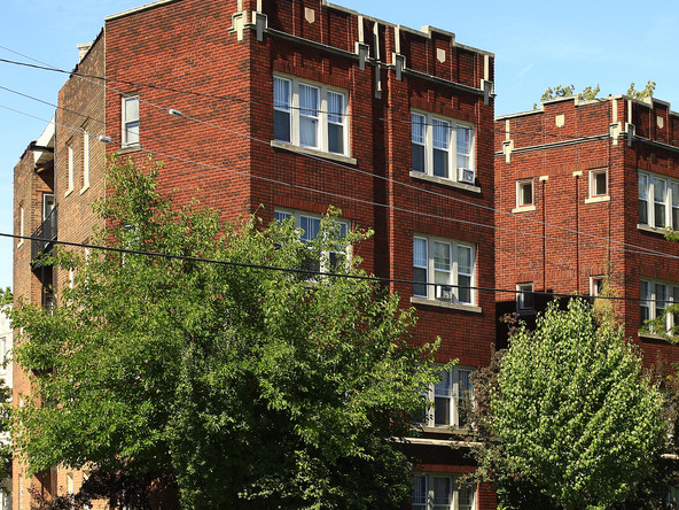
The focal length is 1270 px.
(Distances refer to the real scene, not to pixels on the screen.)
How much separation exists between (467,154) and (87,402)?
47.0 feet

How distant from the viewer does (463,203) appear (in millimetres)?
35350

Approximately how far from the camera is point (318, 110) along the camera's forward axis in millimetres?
32715

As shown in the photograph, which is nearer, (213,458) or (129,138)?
(213,458)

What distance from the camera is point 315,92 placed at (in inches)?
1289

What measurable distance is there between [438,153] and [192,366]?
12.6 m

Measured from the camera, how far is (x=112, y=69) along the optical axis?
110 ft

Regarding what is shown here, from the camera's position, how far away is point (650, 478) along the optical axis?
31620 mm

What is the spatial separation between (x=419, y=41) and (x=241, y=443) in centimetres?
1383

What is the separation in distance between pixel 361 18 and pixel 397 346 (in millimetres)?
9527

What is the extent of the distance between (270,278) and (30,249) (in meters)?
20.2

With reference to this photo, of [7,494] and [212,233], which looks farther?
[7,494]

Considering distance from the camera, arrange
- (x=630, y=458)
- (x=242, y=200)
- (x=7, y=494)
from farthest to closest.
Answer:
(x=7, y=494)
(x=242, y=200)
(x=630, y=458)

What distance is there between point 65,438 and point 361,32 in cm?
1334

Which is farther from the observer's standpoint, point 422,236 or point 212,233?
point 422,236

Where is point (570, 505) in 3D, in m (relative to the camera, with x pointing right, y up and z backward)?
(4.71, -5.11, -25.57)

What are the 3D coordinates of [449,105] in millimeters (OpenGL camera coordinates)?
(3082, 4217, -35572)

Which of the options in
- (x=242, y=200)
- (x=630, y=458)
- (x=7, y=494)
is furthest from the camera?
(x=7, y=494)

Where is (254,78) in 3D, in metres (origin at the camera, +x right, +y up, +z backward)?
(-2.07, 4.29, -31.11)

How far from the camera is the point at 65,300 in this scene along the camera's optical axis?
2890cm

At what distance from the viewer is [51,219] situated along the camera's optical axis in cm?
4087

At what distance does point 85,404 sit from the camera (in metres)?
26.3

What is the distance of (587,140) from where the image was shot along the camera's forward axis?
1620 inches
